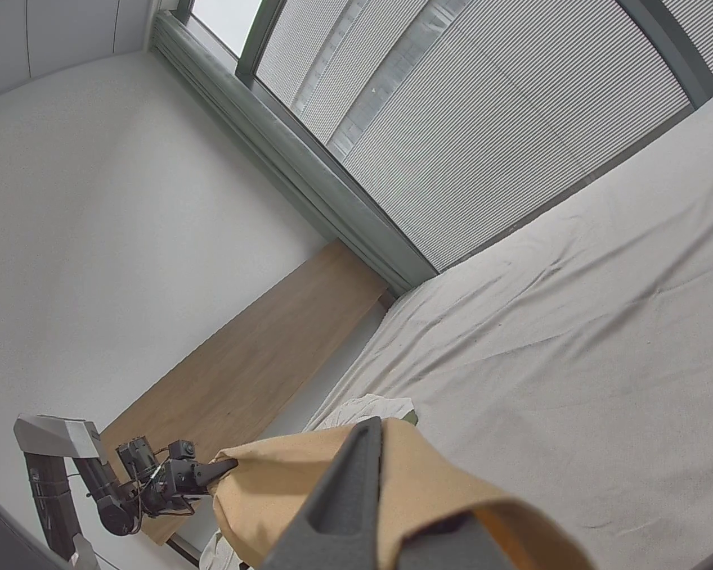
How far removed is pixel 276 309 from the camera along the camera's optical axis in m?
1.242

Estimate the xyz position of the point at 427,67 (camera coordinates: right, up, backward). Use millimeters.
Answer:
(269, 864, -962)

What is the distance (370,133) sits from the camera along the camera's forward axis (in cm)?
127.5

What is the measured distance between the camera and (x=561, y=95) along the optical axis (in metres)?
0.750

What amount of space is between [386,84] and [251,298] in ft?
3.655

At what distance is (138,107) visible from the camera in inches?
51.99

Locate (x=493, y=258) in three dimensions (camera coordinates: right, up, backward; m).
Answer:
(0.479, 0.091, -0.956)

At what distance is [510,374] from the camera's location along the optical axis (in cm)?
45.1

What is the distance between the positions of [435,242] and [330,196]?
557 millimetres

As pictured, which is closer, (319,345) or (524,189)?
(524,189)

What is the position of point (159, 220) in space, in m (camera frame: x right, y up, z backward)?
(-0.910, 0.282, -1.192)

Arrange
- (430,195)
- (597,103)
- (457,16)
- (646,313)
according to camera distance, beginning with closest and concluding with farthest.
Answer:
(646,313)
(597,103)
(457,16)
(430,195)

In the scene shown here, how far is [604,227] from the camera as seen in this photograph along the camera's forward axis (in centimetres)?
51.6

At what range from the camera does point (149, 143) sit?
1293 mm

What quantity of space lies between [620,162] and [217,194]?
178.4 cm

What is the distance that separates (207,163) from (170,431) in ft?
4.287

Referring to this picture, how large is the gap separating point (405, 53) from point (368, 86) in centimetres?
23.1

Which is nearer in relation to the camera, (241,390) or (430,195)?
(241,390)

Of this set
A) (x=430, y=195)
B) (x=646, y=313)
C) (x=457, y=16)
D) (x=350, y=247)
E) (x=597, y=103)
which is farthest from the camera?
(x=350, y=247)

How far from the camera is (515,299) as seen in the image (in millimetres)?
619

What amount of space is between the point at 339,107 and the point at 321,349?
114.2cm

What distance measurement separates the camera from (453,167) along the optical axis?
1137 millimetres

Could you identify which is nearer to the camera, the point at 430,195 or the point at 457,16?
the point at 457,16
